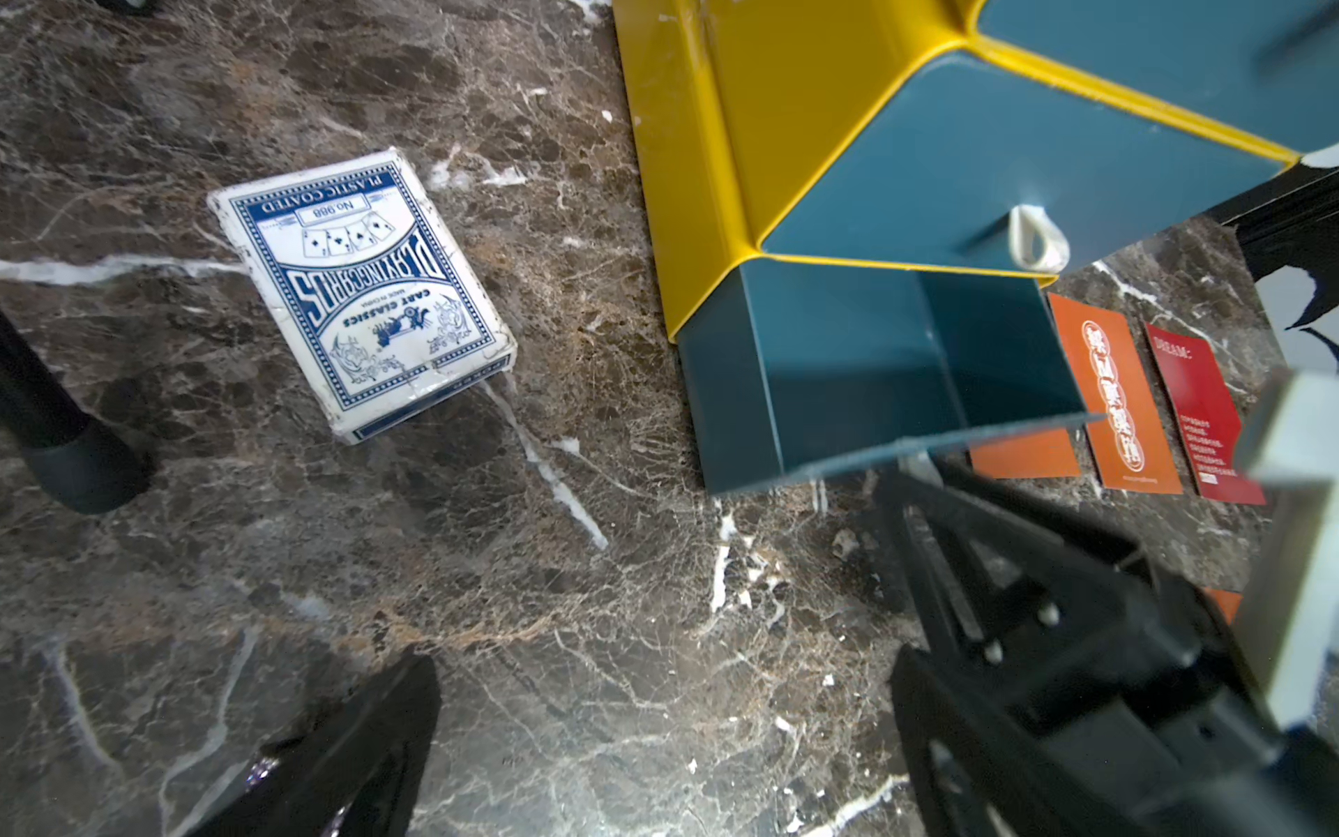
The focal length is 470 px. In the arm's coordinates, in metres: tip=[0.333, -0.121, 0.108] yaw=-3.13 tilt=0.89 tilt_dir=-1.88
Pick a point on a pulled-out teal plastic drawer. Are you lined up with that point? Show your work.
Pulled-out teal plastic drawer: at (848, 367)
Going straight down, the gripper lands at: (567, 637)
Error right in the image ≈ 0.141 m
Error up in the image ≈ 0.121 m
Image right, in the arm's axes = (cos(yaw), sin(yaw)) = (cos(-3.13), sin(-3.13)) = (-1.000, -0.012)
Image up, in the arm's axes = (-sin(yaw), cos(yaw)) = (0.012, -1.000)
Move = error right × image right + error up × image up = 0.141 × (-1.000, -0.012) + 0.121 × (0.012, -1.000) = (-0.140, -0.123) m
Goal = tip + move = (0.333, -0.121) + (-0.140, -0.123) = (0.193, -0.244) m
Distance to move = √((-0.140)² + (-0.123)²) = 0.186 m
Lined up (within 0.02 m)? 0.186 ≥ 0.02, so no
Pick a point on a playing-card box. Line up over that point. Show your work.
Playing-card box: at (392, 326)
Going straight down, the gripper lands at: (567, 637)
Error right in the image ≈ -0.073 m
Error up in the image ≈ 0.099 m
Image right, in the arm's axes = (cos(yaw), sin(yaw)) = (cos(-3.13), sin(-3.13)) = (-1.000, -0.012)
Image up, in the arm's axes = (-sin(yaw), cos(yaw)) = (0.012, -1.000)
Move = error right × image right + error up × image up = -0.073 × (-1.000, -0.012) + 0.099 × (0.012, -1.000) = (0.074, -0.098) m
Goal = tip + move = (0.333, -0.121) + (0.074, -0.098) = (0.407, -0.219) m
Distance to move = √(0.074² + (-0.098)²) = 0.123 m
Lined up already (within 0.02 m)? 0.123 ≥ 0.02, so no
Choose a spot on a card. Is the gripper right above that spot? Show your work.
Card: at (1132, 451)
Going straight down, the gripper lands at: (567, 637)
Error right in the image ≈ 0.408 m
Error up in the image ≈ 0.104 m
Image right, in the arm's axes = (cos(yaw), sin(yaw)) = (cos(-3.13), sin(-3.13)) = (-1.000, -0.012)
Image up, in the arm's axes = (-sin(yaw), cos(yaw)) = (0.012, -1.000)
Move = error right × image right + error up × image up = 0.408 × (-1.000, -0.012) + 0.104 × (0.012, -1.000) = (-0.407, -0.109) m
Goal = tip + move = (0.333, -0.121) + (-0.407, -0.109) = (-0.074, -0.230) m
Distance to move = √((-0.407)² + (-0.109)²) = 0.421 m
Lined up (within 0.02 m)? 0.421 ≥ 0.02, so no
